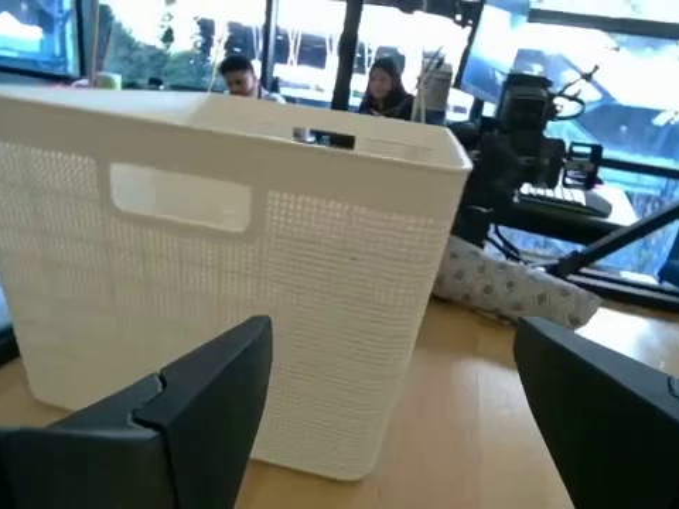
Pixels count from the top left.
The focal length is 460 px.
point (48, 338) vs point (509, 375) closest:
Point (48, 338).
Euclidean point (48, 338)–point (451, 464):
30.7 cm.
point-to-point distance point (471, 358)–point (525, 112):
29.7 cm.
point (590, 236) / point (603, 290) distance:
26.3 cm.
